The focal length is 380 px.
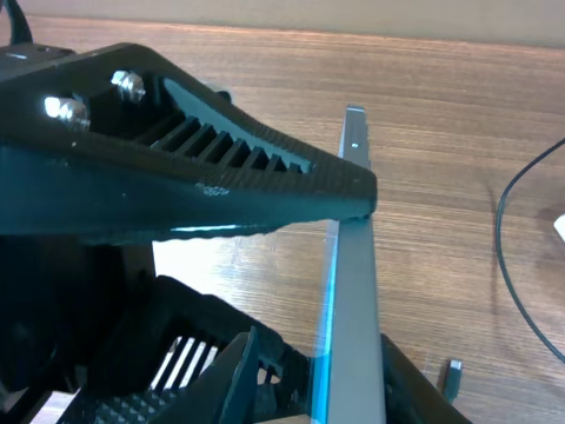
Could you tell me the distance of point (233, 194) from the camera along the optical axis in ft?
0.252

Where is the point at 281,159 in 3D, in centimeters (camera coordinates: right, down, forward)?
(0.0, -1.3, 9.3)

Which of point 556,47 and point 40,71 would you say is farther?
point 556,47

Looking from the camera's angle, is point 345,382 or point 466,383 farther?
point 466,383

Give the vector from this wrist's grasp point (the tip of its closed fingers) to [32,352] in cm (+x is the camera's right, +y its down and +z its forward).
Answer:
(-7.1, 0.2, 0.8)

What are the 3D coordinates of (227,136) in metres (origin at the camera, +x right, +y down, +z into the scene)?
(-0.014, -0.019, 0.098)

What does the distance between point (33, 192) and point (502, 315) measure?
37.0 cm

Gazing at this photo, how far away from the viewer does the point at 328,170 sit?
0.293 feet

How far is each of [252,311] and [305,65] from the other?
0.308 meters

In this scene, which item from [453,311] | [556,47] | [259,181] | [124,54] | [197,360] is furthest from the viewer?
[556,47]

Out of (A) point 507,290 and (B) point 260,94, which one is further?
(B) point 260,94

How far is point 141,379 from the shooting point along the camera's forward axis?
0.405 feet

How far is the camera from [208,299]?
0.151m

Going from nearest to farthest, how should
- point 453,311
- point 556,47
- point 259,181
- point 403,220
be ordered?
point 259,181 < point 453,311 < point 403,220 < point 556,47

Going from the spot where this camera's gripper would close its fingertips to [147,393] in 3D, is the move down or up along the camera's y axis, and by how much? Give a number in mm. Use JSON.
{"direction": "down", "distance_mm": 21}

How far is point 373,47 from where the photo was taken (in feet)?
1.567

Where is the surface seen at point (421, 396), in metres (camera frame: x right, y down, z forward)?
(0.023, 0.031, 0.062)

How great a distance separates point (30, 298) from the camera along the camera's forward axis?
0.323ft

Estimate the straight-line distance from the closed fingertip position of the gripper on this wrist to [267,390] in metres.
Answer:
0.035

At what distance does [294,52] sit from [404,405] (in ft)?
1.612

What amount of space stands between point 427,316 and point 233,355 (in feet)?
0.999

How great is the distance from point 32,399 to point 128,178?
9.3 centimetres

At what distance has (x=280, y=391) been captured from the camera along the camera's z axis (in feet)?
0.398

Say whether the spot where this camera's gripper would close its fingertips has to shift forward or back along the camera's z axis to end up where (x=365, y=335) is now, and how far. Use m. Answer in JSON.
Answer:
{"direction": "back", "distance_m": 0.031}

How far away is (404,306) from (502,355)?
0.092 m

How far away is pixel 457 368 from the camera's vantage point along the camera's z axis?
0.317 meters

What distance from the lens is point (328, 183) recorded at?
0.086 meters
